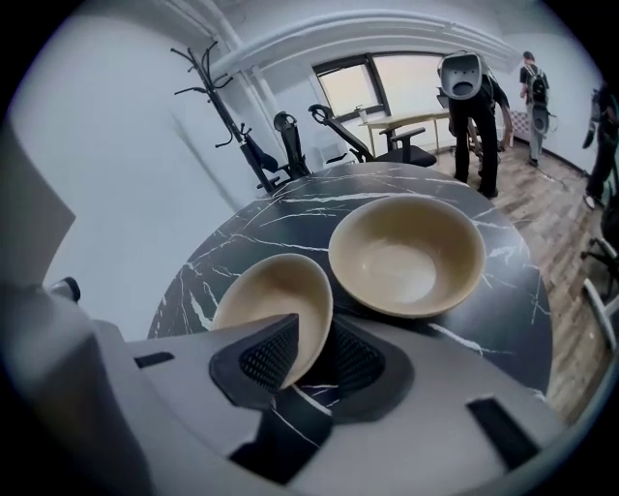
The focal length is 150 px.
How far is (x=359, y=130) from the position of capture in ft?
6.25

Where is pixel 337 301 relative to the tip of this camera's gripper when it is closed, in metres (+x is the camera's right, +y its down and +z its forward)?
(0.030, 0.007, 0.035)

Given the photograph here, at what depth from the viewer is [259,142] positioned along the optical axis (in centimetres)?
163.6

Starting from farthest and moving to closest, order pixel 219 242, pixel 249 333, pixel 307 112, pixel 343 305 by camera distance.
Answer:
pixel 307 112 → pixel 219 242 → pixel 343 305 → pixel 249 333

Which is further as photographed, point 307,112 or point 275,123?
point 307,112

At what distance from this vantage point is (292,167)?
1.23m

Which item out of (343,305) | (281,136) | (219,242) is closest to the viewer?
(343,305)

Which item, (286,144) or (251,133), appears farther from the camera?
(251,133)

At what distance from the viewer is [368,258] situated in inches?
5.85

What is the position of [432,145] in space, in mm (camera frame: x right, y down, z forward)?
(2066, -1704, 1816)

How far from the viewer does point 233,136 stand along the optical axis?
2.282ft

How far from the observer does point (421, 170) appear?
0.26m

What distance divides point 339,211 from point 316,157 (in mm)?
2051

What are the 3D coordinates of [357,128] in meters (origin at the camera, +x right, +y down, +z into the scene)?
(0.678, -1.817, 1.889)

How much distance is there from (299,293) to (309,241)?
0.11 m

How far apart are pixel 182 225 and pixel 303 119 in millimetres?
1946

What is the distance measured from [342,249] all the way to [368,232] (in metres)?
0.04

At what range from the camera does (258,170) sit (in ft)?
2.68

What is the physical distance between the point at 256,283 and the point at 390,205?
0.517ft

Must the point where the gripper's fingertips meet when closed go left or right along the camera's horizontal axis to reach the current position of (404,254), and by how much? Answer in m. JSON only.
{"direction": "right", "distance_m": 0.102}

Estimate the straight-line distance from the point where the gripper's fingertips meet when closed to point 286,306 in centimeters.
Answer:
3.5

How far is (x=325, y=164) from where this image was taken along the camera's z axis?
69.75 inches

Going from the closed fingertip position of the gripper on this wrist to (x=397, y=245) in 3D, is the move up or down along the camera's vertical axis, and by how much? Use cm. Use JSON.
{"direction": "up", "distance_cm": 5.1}

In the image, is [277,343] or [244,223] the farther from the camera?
[244,223]

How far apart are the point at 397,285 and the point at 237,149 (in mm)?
1718

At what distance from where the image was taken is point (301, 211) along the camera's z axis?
1.050ft

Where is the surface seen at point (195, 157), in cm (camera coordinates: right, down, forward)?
(-78.4, -56.8, 71.5)
